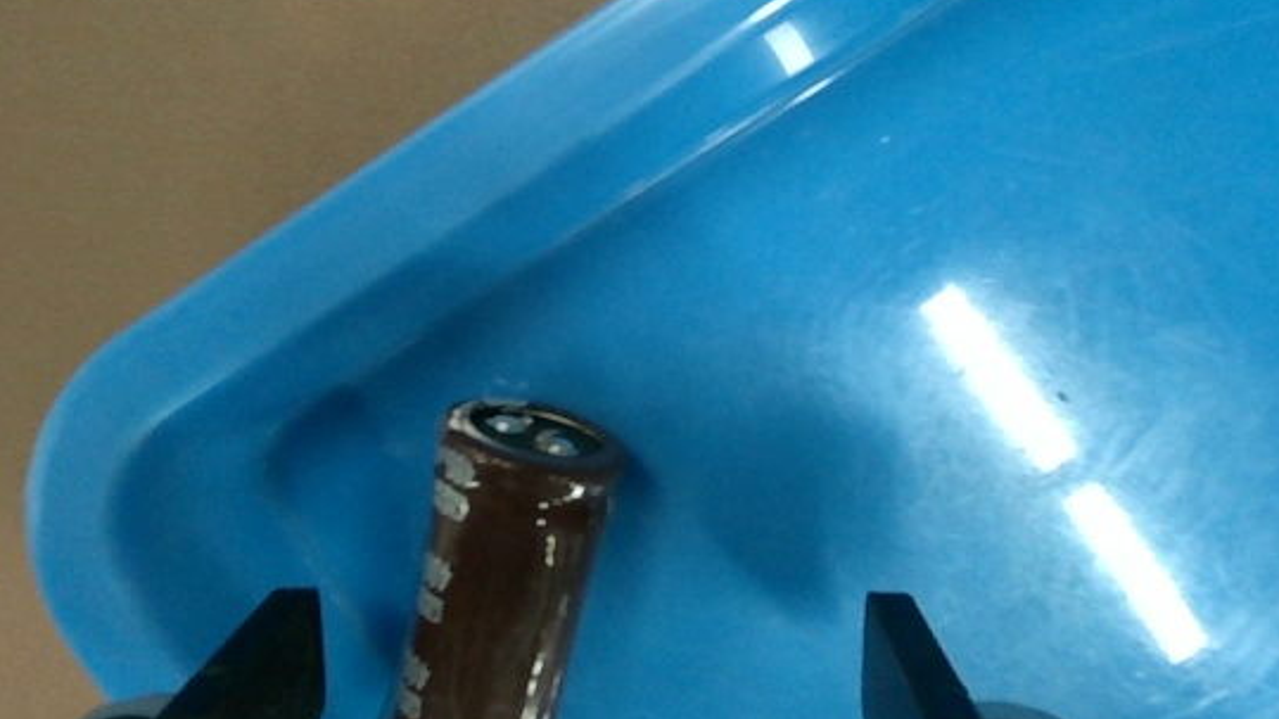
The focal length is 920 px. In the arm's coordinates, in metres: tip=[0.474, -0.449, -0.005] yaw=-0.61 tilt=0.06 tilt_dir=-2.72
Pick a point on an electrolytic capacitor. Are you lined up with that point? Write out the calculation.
Electrolytic capacitor: at (494, 644)
Going straight down, the gripper lands at: (593, 643)
Error right in the picture ≈ -0.012 m
Error up in the picture ≈ 0.015 m
Picture right, in the arm's axes = (cos(yaw), sin(yaw)) = (cos(-0.61), sin(-0.61)) = (0.820, -0.573)
Picture up, in the arm's axes = (-sin(yaw), cos(yaw)) = (0.573, 0.820)
Move = error right · picture right + error up · picture up = -0.012 · (0.820, -0.573) + 0.015 · (0.573, 0.820) = (-0.001, 0.019) m
Target = tip + move = (0.474, -0.449) + (-0.001, 0.019) = (0.473, -0.430) m
Distance to move = √((-0.001)² + 0.019²) = 0.019 m
Lined up (within 0.02 m)? 0.019 < 0.02, so yes
